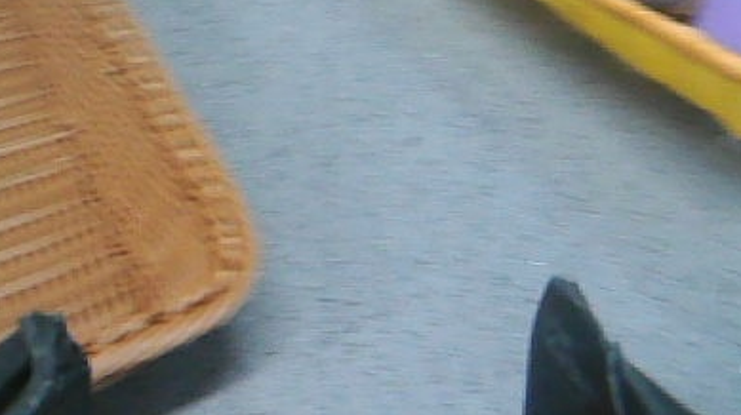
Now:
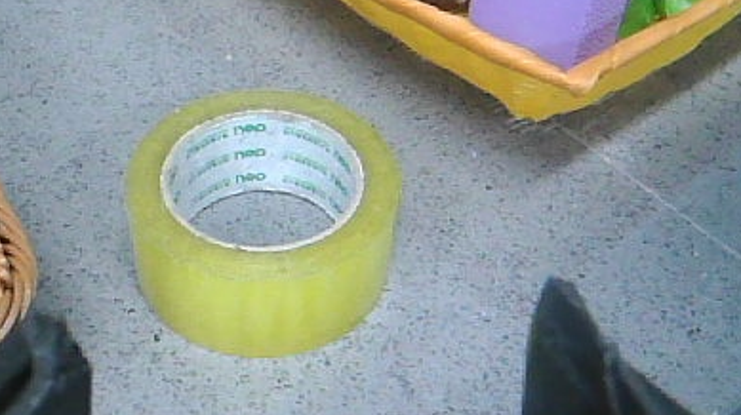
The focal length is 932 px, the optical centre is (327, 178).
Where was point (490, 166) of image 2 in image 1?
[701, 186]
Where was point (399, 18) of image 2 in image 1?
[618, 25]
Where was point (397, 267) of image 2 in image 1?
[597, 284]
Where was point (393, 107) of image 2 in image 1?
[599, 119]
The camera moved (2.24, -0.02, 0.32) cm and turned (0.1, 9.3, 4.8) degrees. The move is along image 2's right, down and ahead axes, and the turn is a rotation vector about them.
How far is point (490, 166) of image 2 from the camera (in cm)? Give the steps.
In image 1: (701, 186)
Lens distortion: small
With the camera's turn undone = (701, 186) rotated by (-0.1, -9.3, -4.8) degrees = (534, 164)
Parallax in x = 534 - 490 = 44 px
Pixels from centre = 534 - 327 = 207 px
Depth = (focal length * move right - pixels from centre * move ahead) / parallax = (932 * 2.24 - 207 * 0.32) / 44 = (2087.68 - 66.24) / 44 = 2021.44 / 44 = 45.9 cm
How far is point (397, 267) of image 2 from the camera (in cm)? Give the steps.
In image 1: (597, 284)
Lens distortion: small
With the camera's turn undone = (597, 284) rotated by (-0.1, -9.3, -4.8) degrees = (447, 266)
Parallax in x = 447 - 397 = 50 px
Pixels from centre = 447 - 327 = 120 px
Depth = (focal length * move right - pixels from centre * move ahead) / parallax = (932 * 2.24 - 120 * 0.32) / 50 = (2087.68 - 38.4) / 50 = 2049.28 / 50 = 41.0 cm
